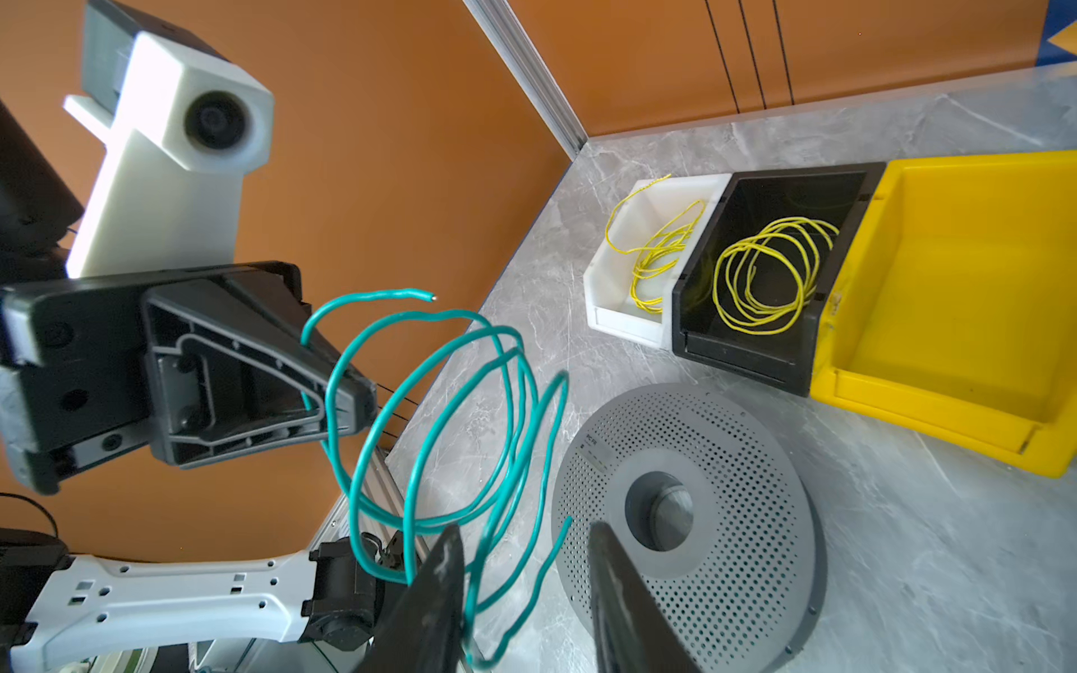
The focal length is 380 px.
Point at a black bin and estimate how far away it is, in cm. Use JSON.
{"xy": [828, 192], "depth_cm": 33.9}
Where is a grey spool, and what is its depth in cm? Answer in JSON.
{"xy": [675, 468], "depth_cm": 30.3}
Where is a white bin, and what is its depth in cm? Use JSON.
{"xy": [615, 316], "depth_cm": 45.0}
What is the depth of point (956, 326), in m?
0.286
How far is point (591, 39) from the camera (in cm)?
61.6
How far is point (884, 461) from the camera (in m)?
0.278
